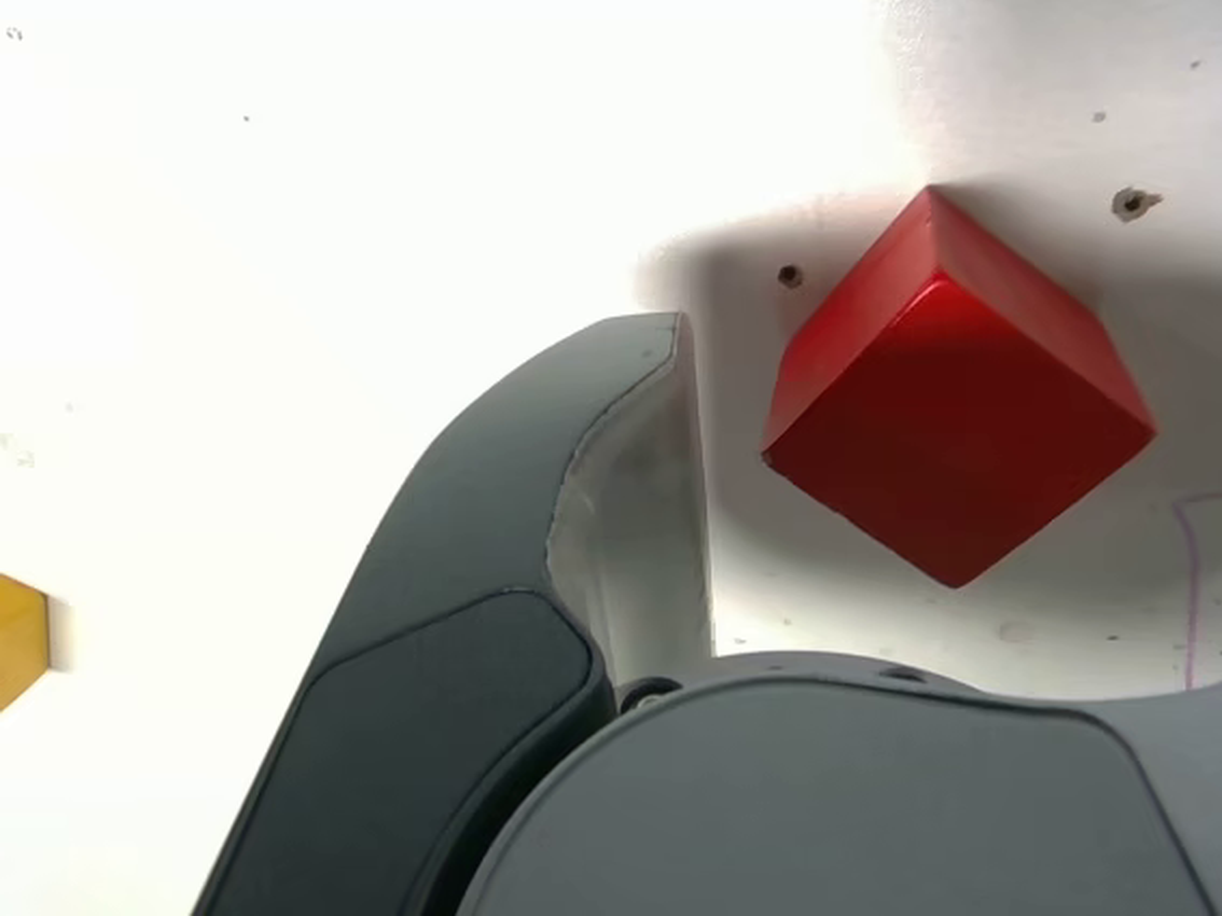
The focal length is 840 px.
(1) If the image is cropped to the columns between its left edge and the yellow cube located at (31, 608)'s center, is the red cube located at (955, 399)'s center inside the crop?
Options: no | yes
Solution: no
(2) Suppose scene points in front of the lens get negative z values. Which object's z is the maximum of the two, the yellow cube located at (31, 608) or the red cube located at (955, 399)?
Options: the red cube | the yellow cube
Solution: the red cube
(3) If this photo were flipped vertically, top to bottom, would the red cube located at (955, 399) be on the left or right side of the yellow cube located at (31, 608)?
Options: left | right
Solution: right
(4) If someone wrongly assumed the yellow cube located at (31, 608) and the red cube located at (955, 399) were equally far from the camera, would they underestimate or overestimate how big the yellow cube located at (31, 608) is compared with the red cube located at (955, 399)?
Options: overestimate | underestimate
Solution: underestimate
